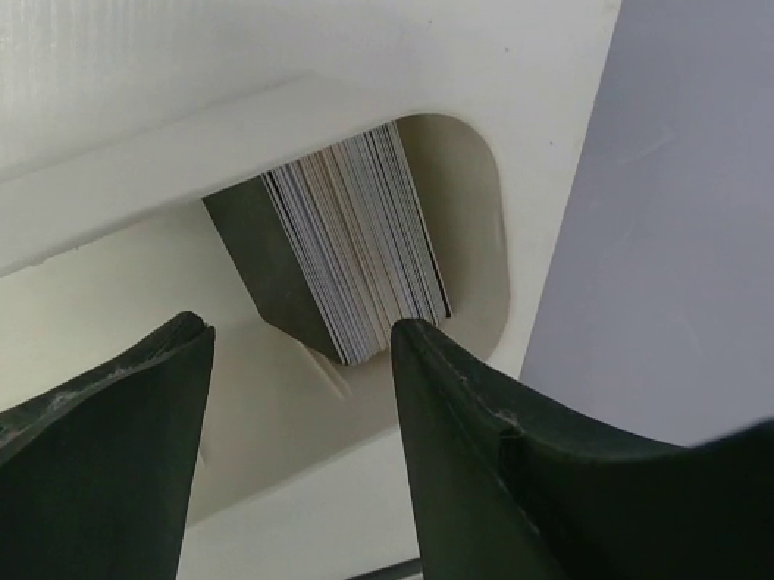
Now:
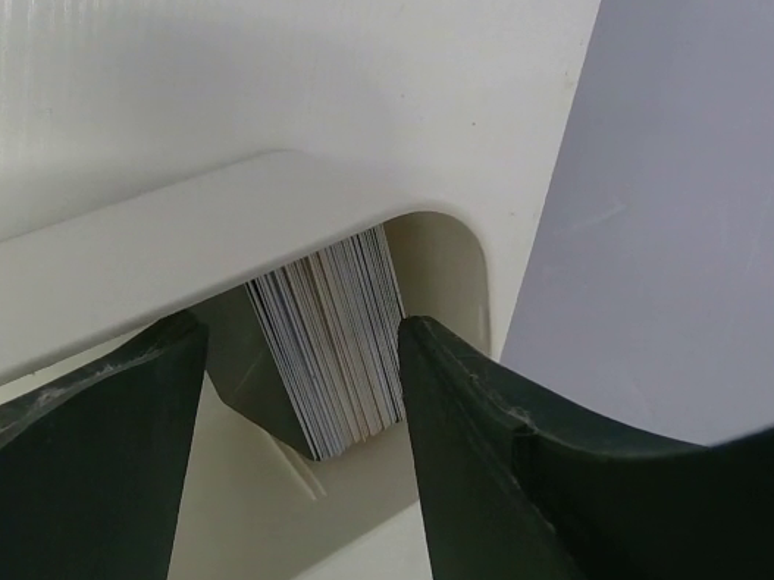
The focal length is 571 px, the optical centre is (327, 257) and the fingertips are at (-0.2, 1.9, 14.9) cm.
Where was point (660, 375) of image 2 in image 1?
[709, 309]
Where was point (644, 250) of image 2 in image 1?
[694, 181]
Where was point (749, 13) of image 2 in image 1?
out of view
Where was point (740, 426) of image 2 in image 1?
out of view
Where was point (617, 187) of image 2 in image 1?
[667, 116]
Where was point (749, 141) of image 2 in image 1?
out of view
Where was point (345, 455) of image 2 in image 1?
[372, 361]
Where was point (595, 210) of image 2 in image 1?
[643, 141]
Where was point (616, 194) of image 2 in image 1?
[665, 123]
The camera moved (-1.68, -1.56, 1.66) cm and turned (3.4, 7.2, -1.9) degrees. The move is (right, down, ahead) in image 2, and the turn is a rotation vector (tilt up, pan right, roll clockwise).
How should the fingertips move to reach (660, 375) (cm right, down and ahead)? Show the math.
In image 1: (709, 309)
Lens distortion: small
Corrected for the turn = (709, 309) rotated by (-3.4, -7.2, 1.9) degrees = (613, 349)
Disparity in x = 613 - 660 = -47 px
Pixels from centre = 613 - 327 = 286 px
Depth = (focal length * move right - pixels from centre * move ahead) / disparity = (571 * (-1.68) - 286 * 1.66) / (-47) = (-959.28 - 474.76) / (-47) = -1434.04 / (-47) = 30.5 cm
Right of the camera = (x - centre x) * depth / focal length = (660 - 327) * 30.5 / 571 = 17.8 cm
Down from the camera = (y - centre y) * depth / focal length = (375 - 257) * 30.5 / 571 = 6.3 cm
Offset = (right, down, depth) - fingertips = (17.8, 6.3, 30.5) - (-0.2, 1.9, 14.9) = (18.0, 4.4, 15.6) cm
Is that point where the fingertips would close? no
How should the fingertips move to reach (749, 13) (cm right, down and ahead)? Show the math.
In image 1: out of view, so can't triangulate
Estimated depth ~ 26.4 cm
Right of the camera = (x - centre x) * depth / focal length = (749 - 327) * 26.4 / 571 = 19.5 cm
Down from the camera = (y - centre y) * depth / focal length = (13 - 257) * 26.4 / 571 = -11.3 cm
Offset = (right, down, depth) - fingertips = (19.5, -11.3, 26.4) - (-0.2, 1.9, 14.9) = (19.7, -13.2, 11.5) cm
Is that point where the fingertips would close? no
